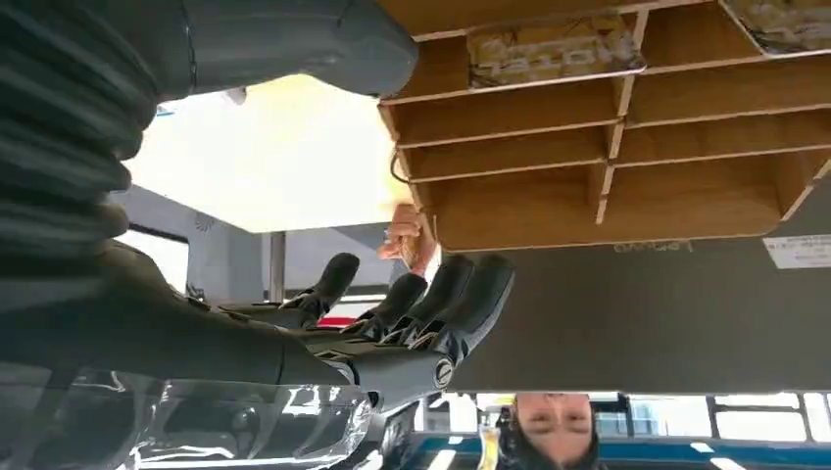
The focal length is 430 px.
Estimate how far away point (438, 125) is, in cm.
20.8
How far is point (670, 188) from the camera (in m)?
0.25
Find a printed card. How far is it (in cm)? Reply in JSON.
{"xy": [555, 51], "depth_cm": 14.3}
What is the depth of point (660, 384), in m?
0.30
